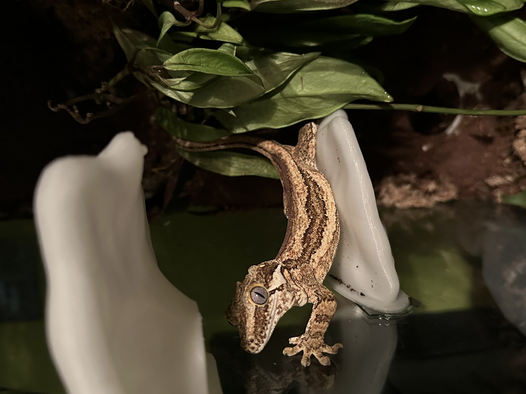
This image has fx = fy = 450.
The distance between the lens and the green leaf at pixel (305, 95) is 19 cm.
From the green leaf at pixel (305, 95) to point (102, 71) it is 10 cm.
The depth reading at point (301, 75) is 19 cm.
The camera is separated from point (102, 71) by 21 cm.
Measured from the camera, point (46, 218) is 11 cm away.
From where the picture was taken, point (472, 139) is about 25 cm away.
